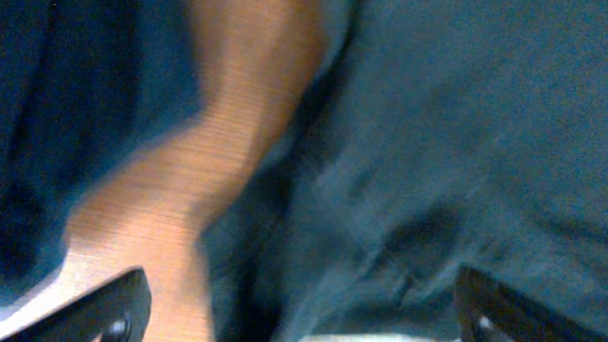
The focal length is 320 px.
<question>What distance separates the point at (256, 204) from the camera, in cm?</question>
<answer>15.0 cm</answer>
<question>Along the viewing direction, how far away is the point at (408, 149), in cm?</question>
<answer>16.4 cm</answer>
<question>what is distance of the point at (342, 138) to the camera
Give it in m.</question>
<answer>0.155 m</answer>
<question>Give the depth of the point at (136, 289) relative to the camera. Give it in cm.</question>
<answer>8.8 cm</answer>
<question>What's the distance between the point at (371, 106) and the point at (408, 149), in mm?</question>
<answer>31 mm</answer>
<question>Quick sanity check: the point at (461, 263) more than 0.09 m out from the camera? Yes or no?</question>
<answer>Yes</answer>
